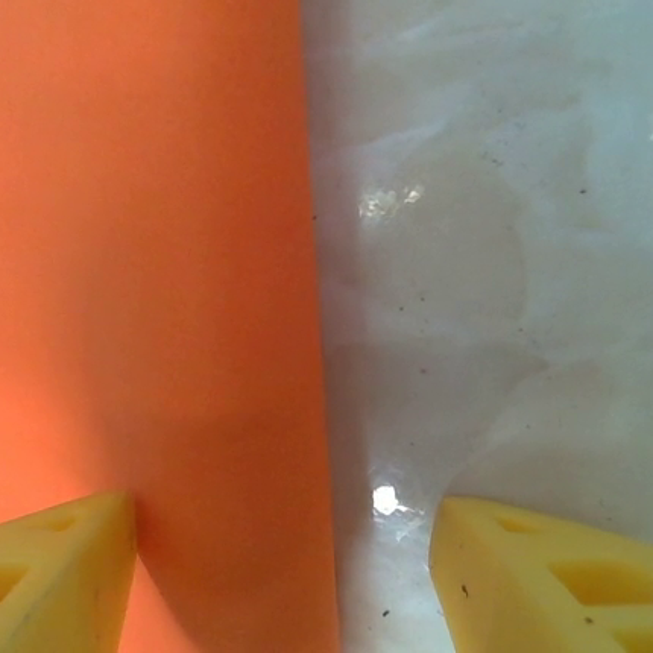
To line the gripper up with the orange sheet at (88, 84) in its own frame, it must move 62 millimetres up.
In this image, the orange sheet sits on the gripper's left.
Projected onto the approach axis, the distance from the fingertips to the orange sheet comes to 22 millimetres.
